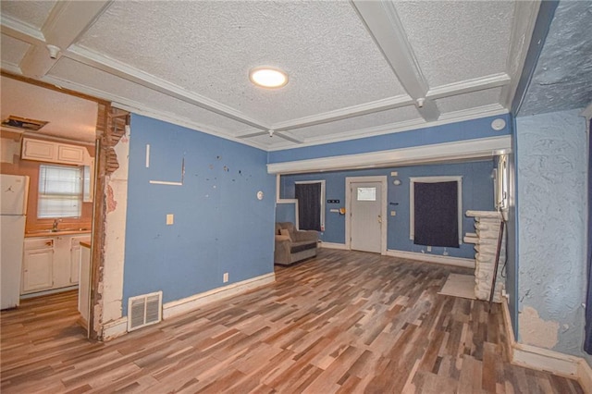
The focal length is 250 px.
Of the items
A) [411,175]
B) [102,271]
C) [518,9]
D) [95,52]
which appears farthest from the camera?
[411,175]

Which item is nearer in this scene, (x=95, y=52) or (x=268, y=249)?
(x=95, y=52)

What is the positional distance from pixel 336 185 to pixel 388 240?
86.0 inches

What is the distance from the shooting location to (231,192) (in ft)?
12.4

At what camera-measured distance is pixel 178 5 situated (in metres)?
1.33

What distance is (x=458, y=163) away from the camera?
5969 mm

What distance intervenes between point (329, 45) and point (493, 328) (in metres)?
3.42

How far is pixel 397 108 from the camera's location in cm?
267

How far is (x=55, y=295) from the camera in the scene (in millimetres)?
3656

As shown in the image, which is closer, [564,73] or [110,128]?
[564,73]

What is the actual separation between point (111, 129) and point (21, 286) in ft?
9.02

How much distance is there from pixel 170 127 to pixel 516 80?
3360mm

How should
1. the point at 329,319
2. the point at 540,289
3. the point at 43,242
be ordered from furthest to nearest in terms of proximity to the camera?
the point at 43,242, the point at 329,319, the point at 540,289

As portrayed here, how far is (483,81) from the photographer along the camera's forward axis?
206 centimetres

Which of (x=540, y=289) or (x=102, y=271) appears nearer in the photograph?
(x=540, y=289)

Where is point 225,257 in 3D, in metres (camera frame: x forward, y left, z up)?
(3.68, 1.02, -0.88)

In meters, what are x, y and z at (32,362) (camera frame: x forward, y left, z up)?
(2.10, 2.17, -1.36)

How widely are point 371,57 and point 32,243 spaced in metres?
4.79

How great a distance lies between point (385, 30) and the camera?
143cm

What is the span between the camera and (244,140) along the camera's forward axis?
3.97m

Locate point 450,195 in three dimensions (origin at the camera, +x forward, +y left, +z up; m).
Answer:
(6.04, -3.68, 0.03)

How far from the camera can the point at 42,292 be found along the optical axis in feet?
11.8

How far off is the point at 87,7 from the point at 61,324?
3.15 metres
